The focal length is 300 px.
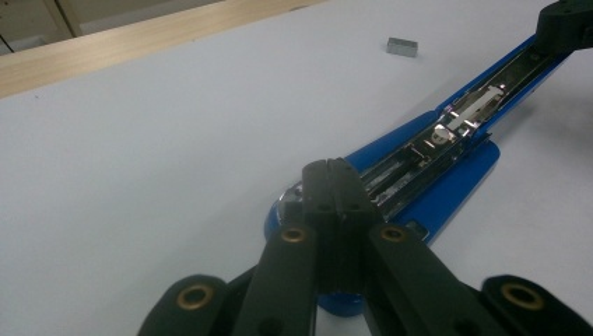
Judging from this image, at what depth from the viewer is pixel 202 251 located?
130 millimetres

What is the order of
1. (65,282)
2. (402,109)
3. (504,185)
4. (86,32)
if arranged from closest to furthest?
1. (65,282)
2. (504,185)
3. (402,109)
4. (86,32)

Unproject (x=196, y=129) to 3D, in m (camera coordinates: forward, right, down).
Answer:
(0.178, -0.059, -0.023)

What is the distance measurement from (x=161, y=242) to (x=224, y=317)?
0.284 ft

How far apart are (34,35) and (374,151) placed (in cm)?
135.1

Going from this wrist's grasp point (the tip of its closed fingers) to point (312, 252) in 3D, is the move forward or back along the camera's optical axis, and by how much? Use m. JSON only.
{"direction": "back", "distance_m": 0.047}

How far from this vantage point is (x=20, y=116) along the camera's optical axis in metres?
0.17

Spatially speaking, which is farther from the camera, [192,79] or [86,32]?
[86,32]

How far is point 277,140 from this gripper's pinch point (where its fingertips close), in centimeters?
7.1

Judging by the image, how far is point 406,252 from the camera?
0.214ft

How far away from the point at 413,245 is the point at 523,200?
0.435ft

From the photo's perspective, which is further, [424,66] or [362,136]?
[424,66]

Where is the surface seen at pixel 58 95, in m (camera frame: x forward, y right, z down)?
(0.189, -0.150, -0.045)

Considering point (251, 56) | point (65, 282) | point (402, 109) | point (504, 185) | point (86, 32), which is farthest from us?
point (86, 32)

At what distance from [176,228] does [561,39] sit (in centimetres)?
22.7

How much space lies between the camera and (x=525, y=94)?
0.17 m

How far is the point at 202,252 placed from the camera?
0.13 m

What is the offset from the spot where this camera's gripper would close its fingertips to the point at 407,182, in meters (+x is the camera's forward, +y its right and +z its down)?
(0.009, 0.035, -0.002)

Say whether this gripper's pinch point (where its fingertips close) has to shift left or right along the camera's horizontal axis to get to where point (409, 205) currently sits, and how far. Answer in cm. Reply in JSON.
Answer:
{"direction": "right", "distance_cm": 3.6}

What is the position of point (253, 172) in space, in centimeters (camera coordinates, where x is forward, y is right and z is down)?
(16.0, -2.3, 0.2)

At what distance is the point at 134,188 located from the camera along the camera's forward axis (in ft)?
0.49

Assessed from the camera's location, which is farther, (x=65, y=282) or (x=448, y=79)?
(x=448, y=79)

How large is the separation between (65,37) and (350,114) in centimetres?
132.5

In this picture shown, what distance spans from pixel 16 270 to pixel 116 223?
0.04 metres

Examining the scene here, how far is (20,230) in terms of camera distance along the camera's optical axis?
131 mm

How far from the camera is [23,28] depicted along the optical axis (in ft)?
3.28

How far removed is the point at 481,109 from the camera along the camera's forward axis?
0.514 feet
